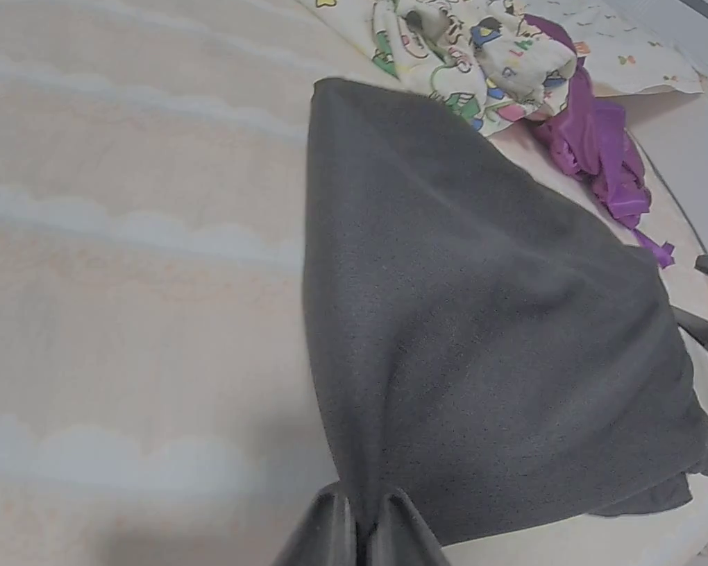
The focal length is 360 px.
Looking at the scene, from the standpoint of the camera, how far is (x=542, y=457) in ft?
0.417

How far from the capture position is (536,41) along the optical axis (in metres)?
0.226

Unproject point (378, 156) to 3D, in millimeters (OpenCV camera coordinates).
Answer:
(11, -59, 163)

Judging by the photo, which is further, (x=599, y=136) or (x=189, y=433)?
(x=599, y=136)

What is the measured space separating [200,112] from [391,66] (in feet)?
0.567

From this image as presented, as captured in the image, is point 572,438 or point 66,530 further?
point 572,438

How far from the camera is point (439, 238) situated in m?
0.153

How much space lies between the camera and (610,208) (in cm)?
33.0

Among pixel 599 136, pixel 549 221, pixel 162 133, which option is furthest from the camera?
pixel 599 136

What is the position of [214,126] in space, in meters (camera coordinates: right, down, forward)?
(-0.063, -0.071, 0.151)

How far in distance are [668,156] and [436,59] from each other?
80.0cm

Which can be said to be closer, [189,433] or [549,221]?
[189,433]

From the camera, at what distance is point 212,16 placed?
200 mm

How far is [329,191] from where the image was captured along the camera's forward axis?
0.146m

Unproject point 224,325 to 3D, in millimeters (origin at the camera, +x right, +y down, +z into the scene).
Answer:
(-40, 13, 108)

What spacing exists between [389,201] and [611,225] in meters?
0.331

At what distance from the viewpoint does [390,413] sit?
0.112m

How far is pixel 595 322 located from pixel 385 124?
160 millimetres

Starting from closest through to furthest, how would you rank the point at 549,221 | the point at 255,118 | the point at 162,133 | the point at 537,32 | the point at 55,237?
the point at 55,237 < the point at 162,133 < the point at 255,118 < the point at 549,221 < the point at 537,32

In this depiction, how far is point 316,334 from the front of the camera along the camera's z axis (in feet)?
0.386

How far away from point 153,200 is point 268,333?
6.5cm

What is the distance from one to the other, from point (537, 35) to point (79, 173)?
12.75 inches

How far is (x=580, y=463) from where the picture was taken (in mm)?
134
